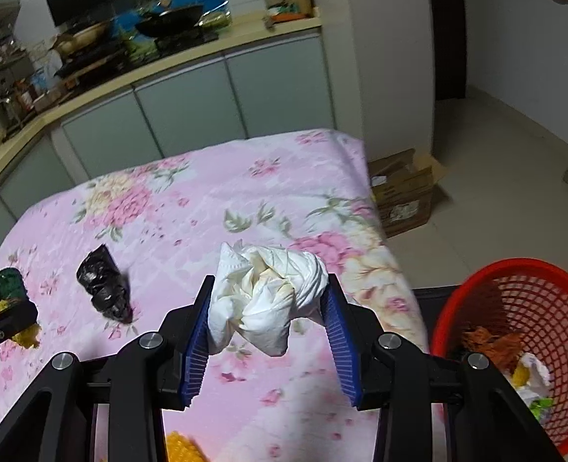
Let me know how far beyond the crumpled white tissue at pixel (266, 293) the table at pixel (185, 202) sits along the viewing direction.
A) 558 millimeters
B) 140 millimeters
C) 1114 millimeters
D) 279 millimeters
D
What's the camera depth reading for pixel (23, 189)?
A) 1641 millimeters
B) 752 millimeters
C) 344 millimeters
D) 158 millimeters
B
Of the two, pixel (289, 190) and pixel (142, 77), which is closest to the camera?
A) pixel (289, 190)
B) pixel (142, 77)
A
